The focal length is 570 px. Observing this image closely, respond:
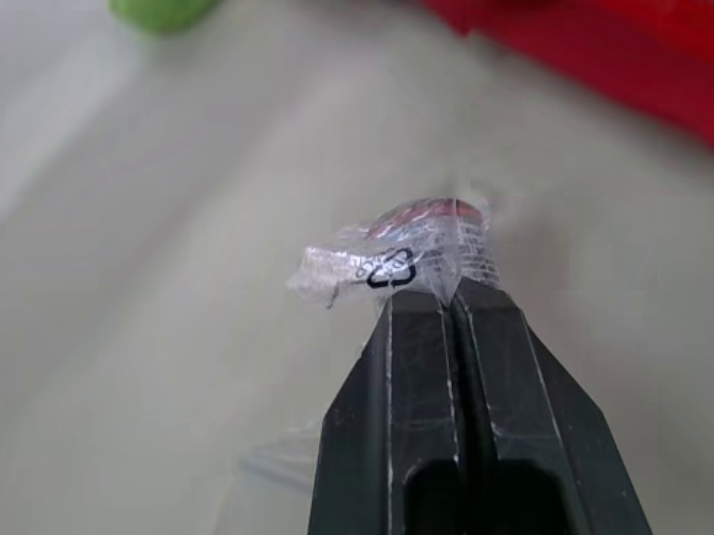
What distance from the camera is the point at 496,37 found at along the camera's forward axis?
0.18m

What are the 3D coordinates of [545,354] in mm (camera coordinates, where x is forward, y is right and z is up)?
(68, 23, -11)

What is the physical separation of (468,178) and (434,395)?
0.383ft

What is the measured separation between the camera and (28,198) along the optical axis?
0.777 feet

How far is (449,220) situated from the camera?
0.11 m

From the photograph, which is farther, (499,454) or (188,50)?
(188,50)

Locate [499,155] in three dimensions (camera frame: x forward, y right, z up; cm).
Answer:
(17.0, 4.3, 3.4)

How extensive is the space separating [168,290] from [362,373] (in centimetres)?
13.8

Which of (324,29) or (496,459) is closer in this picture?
(496,459)

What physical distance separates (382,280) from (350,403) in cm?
4.4

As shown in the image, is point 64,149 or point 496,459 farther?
point 64,149

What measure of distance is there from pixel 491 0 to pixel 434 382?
0.493 ft

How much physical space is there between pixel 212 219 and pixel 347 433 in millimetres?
150

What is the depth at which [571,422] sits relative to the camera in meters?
0.06

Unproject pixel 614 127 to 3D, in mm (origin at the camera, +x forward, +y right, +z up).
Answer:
(161, 75, 41)

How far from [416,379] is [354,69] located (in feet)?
0.55

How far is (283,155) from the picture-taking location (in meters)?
0.20

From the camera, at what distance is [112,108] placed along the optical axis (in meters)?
0.24

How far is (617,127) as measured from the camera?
0.16 meters

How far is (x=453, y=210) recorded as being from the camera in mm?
116

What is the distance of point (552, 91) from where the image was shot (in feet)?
0.57
